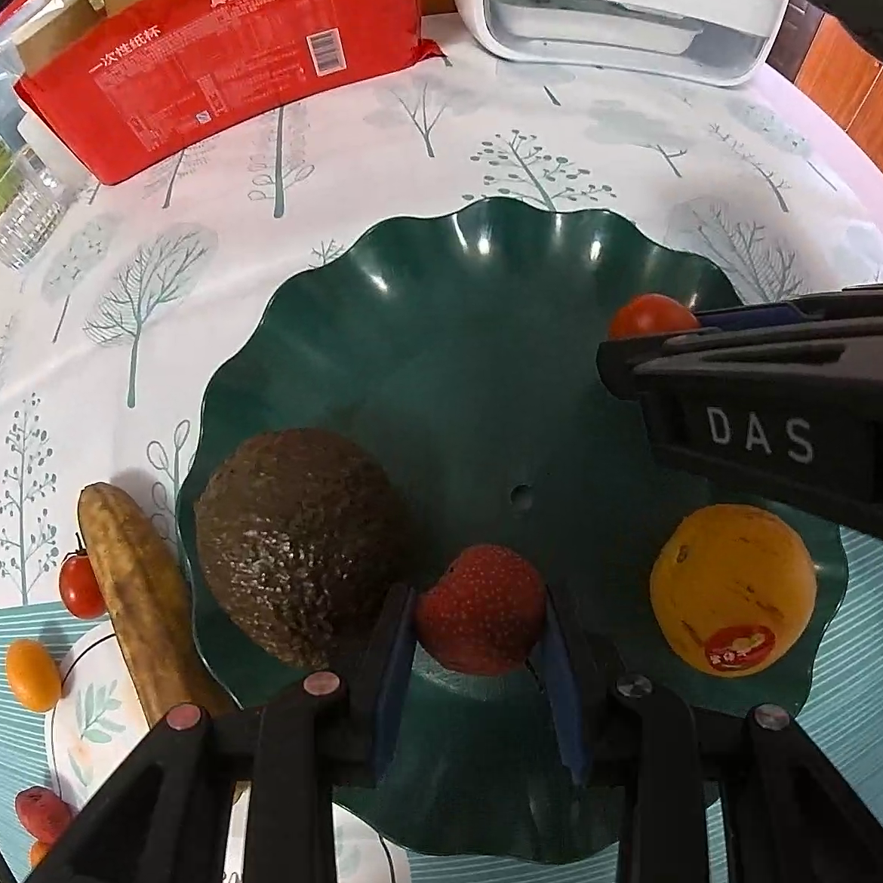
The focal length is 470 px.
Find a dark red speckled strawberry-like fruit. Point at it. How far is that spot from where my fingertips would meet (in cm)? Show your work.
Where the fingertips would meet: pixel (469, 601), depth ≈ 13.1 cm
Dark red speckled strawberry-like fruit: pixel (479, 621), depth ≈ 10.0 cm
Ahead = object depth − fingertip depth = 10.0 − 13.1 = -3.1 cm
Right of the fingertips ≈ 0.2 cm
Down from the fingertips ≈ -0.3 cm
Total distance = √(ahead² + right² + down²) = √((-3.1)² + 0.2² + (-0.3)²) = 3.1 cm
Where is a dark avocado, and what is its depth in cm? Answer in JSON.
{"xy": [299, 518], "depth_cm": 10.7}
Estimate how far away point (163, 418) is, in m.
0.18
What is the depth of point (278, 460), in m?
0.11
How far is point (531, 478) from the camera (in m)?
0.16
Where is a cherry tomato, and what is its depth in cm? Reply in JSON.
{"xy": [647, 315], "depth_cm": 13.2}
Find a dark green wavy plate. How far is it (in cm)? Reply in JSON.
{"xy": [445, 345], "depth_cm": 17.0}
